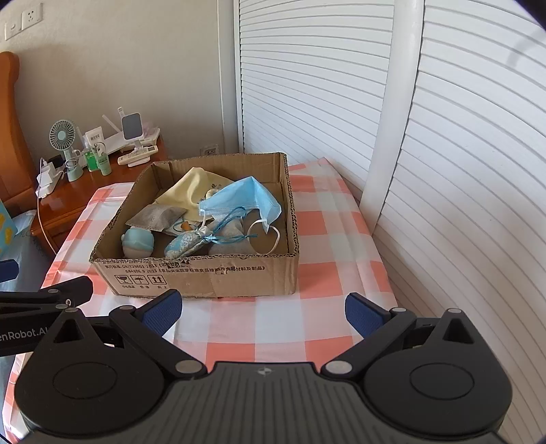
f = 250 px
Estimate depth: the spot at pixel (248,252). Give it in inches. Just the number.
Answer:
12.7
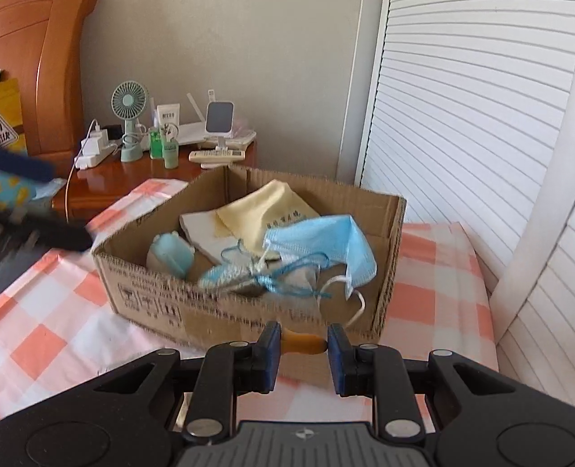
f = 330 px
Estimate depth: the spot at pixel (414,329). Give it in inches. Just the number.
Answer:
12.2
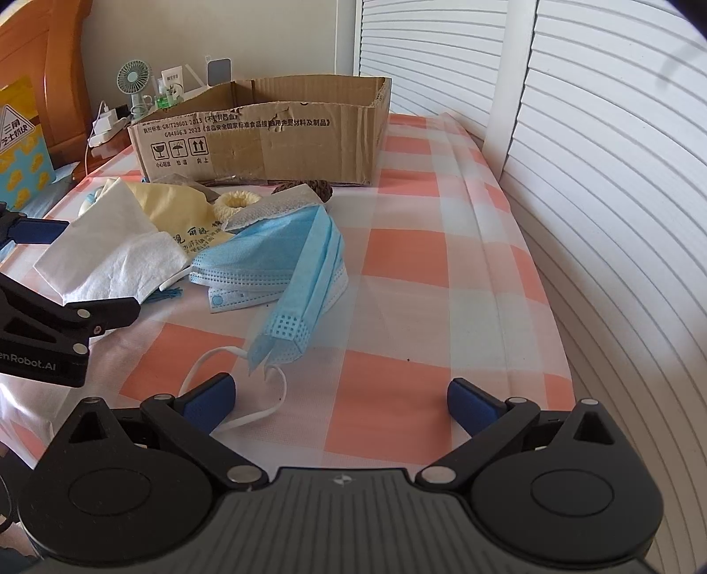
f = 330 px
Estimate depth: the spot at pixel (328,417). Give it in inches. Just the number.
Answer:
5.5
